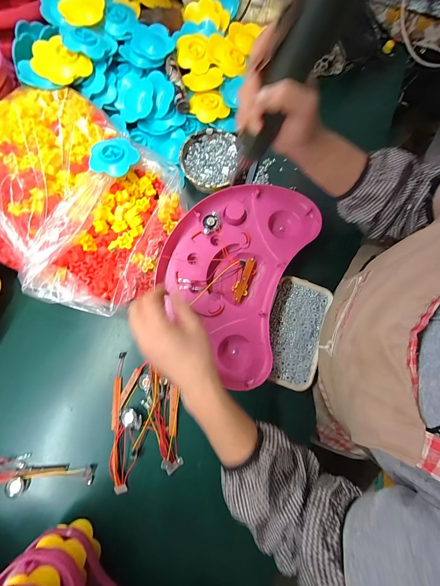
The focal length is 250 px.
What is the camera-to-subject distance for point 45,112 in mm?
438

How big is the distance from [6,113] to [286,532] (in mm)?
710

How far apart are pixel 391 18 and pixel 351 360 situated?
73.9cm

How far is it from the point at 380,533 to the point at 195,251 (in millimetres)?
390

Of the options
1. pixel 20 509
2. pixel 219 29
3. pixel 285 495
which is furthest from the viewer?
pixel 219 29

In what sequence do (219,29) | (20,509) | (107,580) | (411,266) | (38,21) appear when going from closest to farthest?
(411,266)
(107,580)
(20,509)
(38,21)
(219,29)

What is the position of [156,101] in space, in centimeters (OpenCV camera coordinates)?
(-12.1, -36.4, 48.0)

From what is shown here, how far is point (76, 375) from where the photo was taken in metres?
0.429

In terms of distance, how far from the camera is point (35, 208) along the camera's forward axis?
399 millimetres

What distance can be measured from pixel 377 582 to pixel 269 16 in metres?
0.870

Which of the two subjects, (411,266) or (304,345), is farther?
(304,345)

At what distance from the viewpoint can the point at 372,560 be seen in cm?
19.6

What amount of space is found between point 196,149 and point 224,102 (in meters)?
0.116

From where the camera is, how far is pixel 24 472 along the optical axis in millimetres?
391

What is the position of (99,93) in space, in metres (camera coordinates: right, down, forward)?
(-0.224, -0.372, 0.470)

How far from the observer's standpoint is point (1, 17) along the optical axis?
0.452m

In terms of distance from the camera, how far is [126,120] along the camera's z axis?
0.486m

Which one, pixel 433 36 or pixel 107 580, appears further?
pixel 433 36

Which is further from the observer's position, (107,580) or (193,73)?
(193,73)

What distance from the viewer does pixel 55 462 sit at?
401mm

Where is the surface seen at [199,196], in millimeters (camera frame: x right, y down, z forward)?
(-42, -192, 505)

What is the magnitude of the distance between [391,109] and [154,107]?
1.739ft

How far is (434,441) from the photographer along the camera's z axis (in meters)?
0.179
